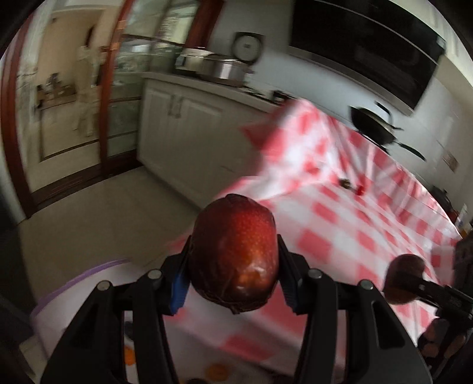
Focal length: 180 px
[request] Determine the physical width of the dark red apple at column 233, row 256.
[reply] 2 inches
